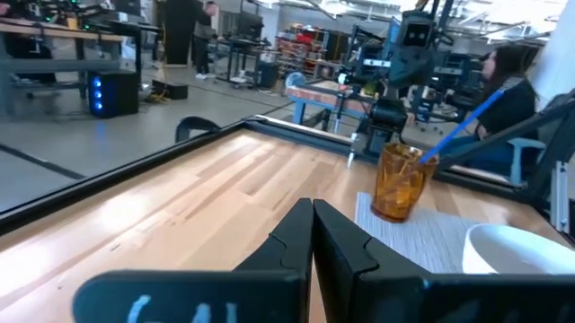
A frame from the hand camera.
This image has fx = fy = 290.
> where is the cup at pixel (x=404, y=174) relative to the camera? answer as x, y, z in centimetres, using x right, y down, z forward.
[18.5, 1.6, 46.8]
